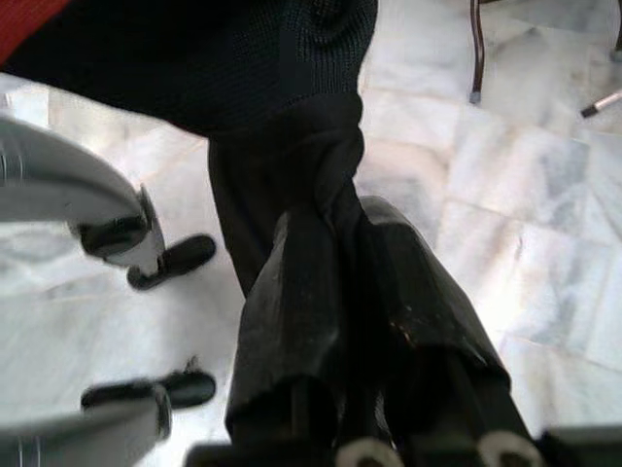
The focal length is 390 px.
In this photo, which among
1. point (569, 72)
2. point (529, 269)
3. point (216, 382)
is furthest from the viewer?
point (569, 72)

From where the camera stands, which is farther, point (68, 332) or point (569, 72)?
point (569, 72)

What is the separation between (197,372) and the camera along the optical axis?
779mm

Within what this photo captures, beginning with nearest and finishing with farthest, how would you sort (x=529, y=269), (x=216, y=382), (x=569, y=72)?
1. (x=216, y=382)
2. (x=529, y=269)
3. (x=569, y=72)

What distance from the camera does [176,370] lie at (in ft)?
2.563

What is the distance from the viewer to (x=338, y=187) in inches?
3.21

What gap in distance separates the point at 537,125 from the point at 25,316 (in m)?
1.264

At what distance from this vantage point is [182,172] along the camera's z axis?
88.9cm

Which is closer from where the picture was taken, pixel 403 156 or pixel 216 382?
pixel 216 382

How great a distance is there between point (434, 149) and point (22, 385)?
1.024m

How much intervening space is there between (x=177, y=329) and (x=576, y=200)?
0.984 metres

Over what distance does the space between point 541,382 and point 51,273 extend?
1073 millimetres

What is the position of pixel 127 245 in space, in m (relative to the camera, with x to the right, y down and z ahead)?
(-0.234, 0.022, 0.485)

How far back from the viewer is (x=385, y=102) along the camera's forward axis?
988mm

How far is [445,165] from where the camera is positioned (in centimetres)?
96.0

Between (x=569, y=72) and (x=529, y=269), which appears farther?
(x=569, y=72)

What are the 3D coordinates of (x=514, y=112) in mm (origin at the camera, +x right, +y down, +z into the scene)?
(515, -298, 1014)

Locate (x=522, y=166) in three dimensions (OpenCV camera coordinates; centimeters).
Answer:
(51.6, -15.2, 97.8)

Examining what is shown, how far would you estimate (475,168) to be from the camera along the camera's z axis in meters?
0.966

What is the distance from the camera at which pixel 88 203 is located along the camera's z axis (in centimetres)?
40.1

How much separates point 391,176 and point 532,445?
2.974ft

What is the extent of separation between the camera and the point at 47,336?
2.562 feet

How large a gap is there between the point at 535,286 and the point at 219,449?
99.8 centimetres
